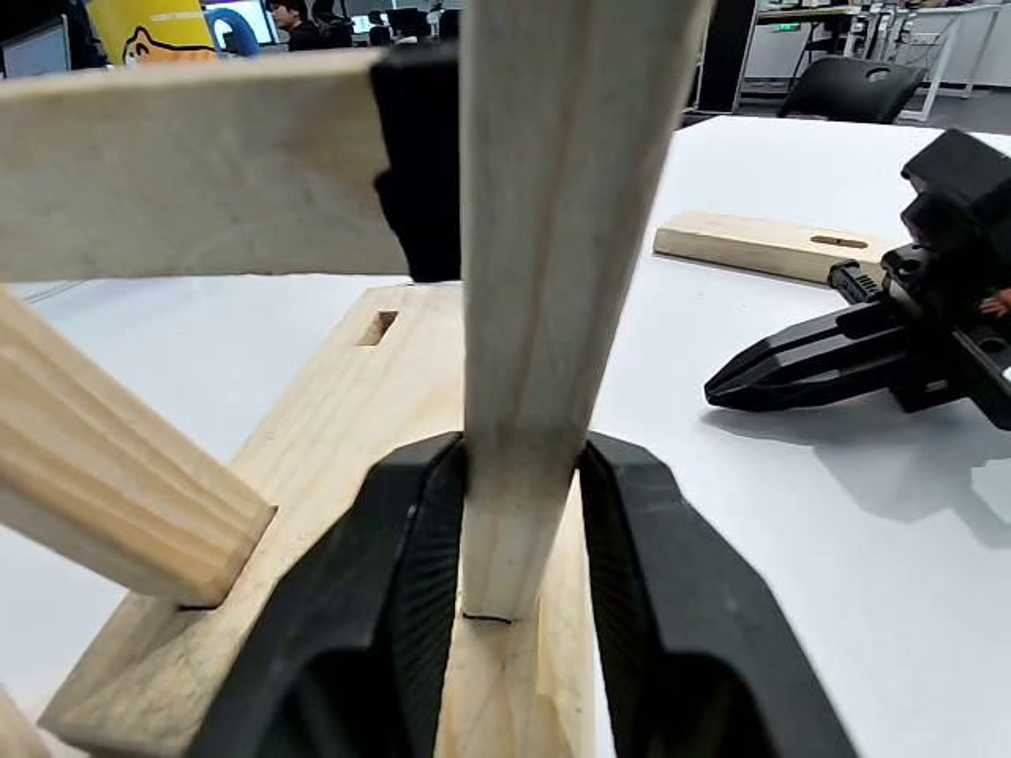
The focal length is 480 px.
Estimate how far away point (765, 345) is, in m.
0.199
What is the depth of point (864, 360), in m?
0.188
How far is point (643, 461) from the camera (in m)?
0.076
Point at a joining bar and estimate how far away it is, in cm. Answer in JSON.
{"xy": [188, 166], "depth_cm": 6.5}
